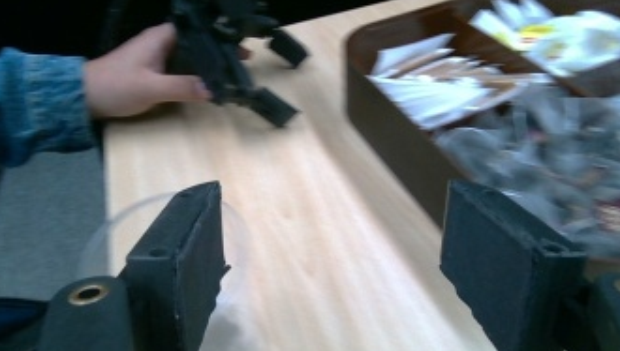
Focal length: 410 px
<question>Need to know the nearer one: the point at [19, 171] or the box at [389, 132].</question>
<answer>the box at [389, 132]</answer>
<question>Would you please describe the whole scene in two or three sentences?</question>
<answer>A light wooden surface is seen between two dark gripper jaws, with a brown container on the right holding white paper-like items and clear plastic pieces. At the upper left, a hand with a blue denim sleeve is beside a black mechanical device. The picture is somewhat blurry.</answer>
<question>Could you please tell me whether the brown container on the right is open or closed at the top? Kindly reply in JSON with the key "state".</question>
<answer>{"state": "open"}</answer>
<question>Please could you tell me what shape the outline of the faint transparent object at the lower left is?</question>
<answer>Its visible outline is curved and rounded.</answer>
